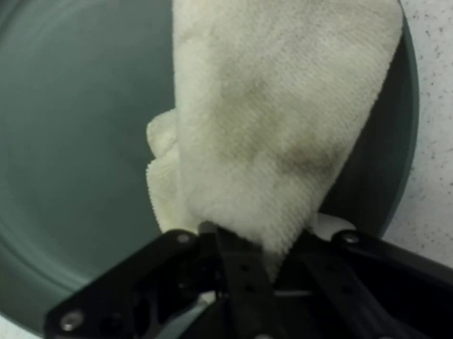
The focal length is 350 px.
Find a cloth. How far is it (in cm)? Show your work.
Pixel: (282, 60)
Endpoints: (175, 99), (358, 136)
Span in pixels = √((358 - 175)² + (136 - 99)²) = 187 px
Actual span ≈ 6.6 cm
Depth = focal length · actual span / span in pixels = 350 · 6.6 / 187 = 12.4 cm
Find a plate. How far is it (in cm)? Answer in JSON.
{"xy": [24, 83], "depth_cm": 18.9}
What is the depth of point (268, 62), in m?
0.12
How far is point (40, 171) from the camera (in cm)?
20.2
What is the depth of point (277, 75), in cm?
12.4
